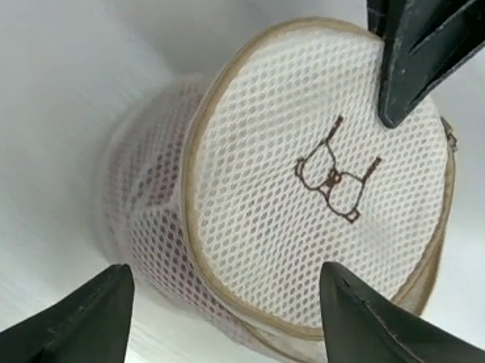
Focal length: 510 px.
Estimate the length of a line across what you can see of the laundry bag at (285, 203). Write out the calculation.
Actual size ≈ 18.9 cm
Edge pixels: (146, 282), (439, 118)
Apparent size = √((439 - 146)² + (282 - 118)²) = 336 px
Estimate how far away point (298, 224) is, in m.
0.26
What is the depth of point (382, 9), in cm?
25.9
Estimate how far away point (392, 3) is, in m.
0.25
